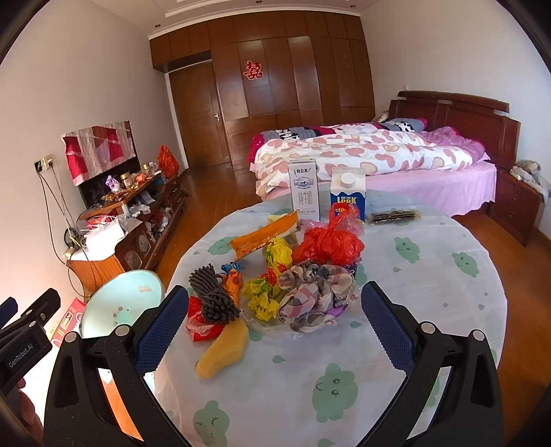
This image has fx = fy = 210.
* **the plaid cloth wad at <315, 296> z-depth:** 19.0 cm
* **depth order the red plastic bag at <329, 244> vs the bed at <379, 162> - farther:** the bed
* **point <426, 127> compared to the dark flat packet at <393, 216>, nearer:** the dark flat packet at <393, 216>
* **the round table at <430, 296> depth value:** 22.0 cm
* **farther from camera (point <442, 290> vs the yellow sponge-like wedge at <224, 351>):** point <442, 290>
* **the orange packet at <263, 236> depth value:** 32.4 cm
